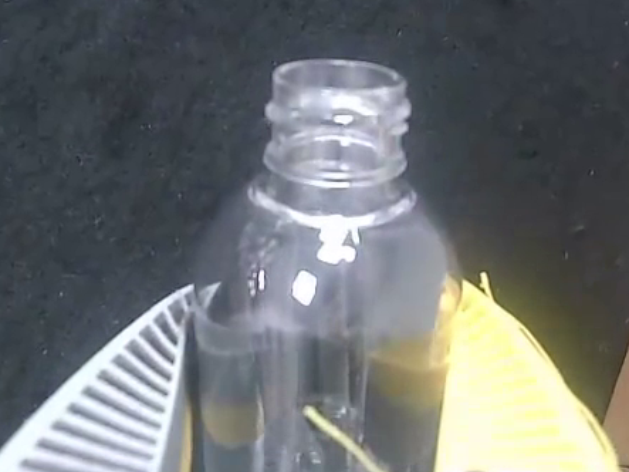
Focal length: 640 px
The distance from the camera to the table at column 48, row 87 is 20.6 centimeters.
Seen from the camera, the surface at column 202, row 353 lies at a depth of 10.8 centimeters.
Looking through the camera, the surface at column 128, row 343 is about 10.6 centimeters away.
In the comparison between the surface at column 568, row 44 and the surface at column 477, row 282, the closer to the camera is the surface at column 477, row 282.
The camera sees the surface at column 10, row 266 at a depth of 19.0 centimeters.
